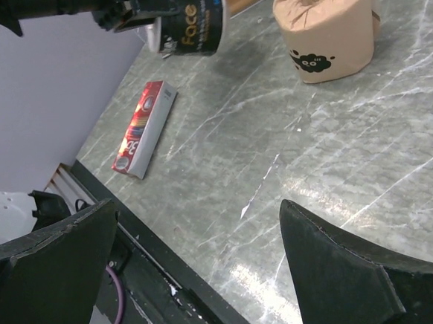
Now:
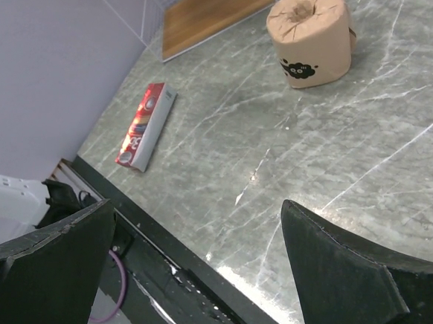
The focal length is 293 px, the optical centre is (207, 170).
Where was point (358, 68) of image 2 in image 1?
[382, 58]
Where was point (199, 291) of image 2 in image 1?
[200, 317]
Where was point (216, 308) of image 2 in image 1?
out of view
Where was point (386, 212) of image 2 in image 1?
[421, 233]
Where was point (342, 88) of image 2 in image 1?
[363, 81]
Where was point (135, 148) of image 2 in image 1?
[132, 154]
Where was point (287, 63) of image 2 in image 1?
[298, 55]
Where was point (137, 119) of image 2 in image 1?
[134, 121]
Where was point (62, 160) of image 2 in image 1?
[60, 165]
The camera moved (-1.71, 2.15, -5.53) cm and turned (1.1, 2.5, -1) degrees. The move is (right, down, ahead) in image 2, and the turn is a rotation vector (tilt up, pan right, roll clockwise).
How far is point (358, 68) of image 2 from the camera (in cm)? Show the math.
Match in image 1: (382, 58)
Lens distortion: small
Corrected for the turn = (382, 58) rotated by (-1.1, -2.5, 1) degrees = (366, 70)
Parallax in x = 366 - 358 = 8 px, too small to triangulate
Estimated depth: about 45.3 cm
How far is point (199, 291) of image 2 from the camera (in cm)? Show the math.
Match in image 1: (200, 317)
Lens distortion: small
Corrected for the turn = (200, 317) rotated by (-1.1, -2.5, 1) degrees = (184, 324)
Parallax in y = 324 - 291 = 33 px
Pixels from centre = 324 - 170 = 154 px
Depth = (focal length * move down - pixels from centre * move ahead) / parallax = (293 * 2.15 - 154 * (-5.53)) / 33 = (629.95 - (-851.62)) / 33 = 1481.57 / 33 = 44.9 cm
